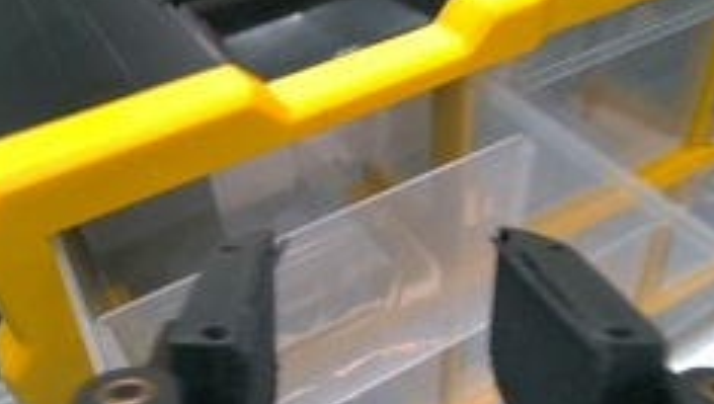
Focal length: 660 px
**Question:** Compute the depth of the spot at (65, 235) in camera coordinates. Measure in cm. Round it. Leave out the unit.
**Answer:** 15

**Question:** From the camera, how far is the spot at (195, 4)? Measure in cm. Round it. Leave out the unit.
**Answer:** 20

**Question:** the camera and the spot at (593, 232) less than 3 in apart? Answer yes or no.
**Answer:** no

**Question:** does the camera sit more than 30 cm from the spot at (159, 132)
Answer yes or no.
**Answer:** no

